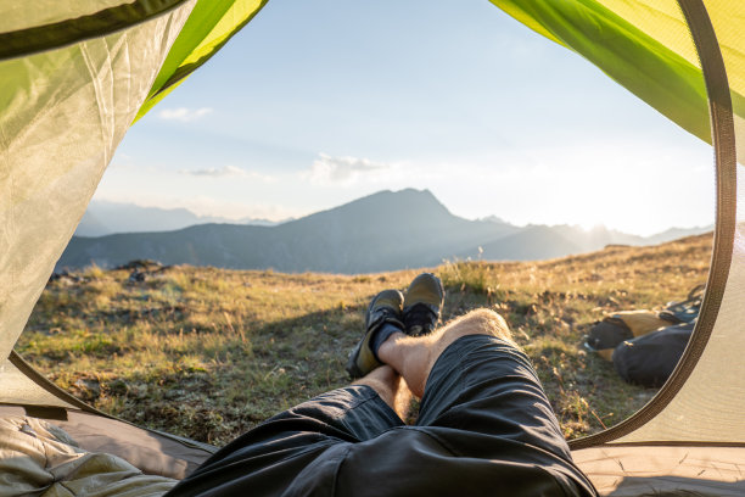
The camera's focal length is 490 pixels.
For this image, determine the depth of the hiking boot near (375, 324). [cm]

Roughly 134.4 cm.

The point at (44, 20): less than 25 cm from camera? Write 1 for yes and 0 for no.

0

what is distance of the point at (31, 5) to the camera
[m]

0.605 m from the camera.

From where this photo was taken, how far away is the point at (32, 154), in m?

Roughly 0.666 m from the viewpoint.

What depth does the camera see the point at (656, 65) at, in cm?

89.8 cm, roughly.

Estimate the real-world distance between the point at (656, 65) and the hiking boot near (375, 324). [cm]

Somewhere around 87.0 cm.

